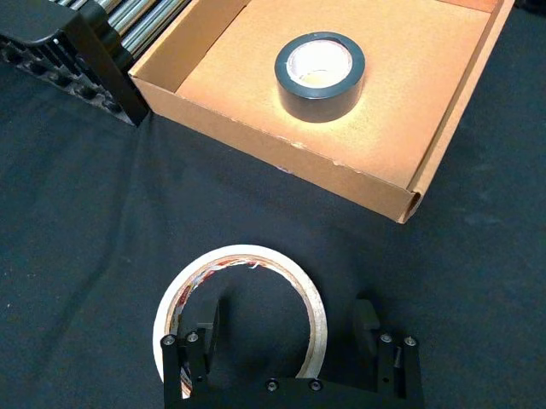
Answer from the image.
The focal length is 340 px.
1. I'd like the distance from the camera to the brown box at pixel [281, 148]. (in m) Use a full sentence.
From the viewpoint of this photo, the brown box at pixel [281, 148] is 0.199 m away.
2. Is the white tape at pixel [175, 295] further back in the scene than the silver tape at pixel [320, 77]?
no
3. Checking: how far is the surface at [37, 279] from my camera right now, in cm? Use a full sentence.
The distance between the lens and the surface at [37, 279] is 21.3 cm.
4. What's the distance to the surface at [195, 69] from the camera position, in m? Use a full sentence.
The z-distance from the camera to the surface at [195, 69] is 0.269 m.
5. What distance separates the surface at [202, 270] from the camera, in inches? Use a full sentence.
Seen from the camera, the surface at [202, 270] lies at a depth of 7.8 in.
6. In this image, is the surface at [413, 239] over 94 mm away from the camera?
yes
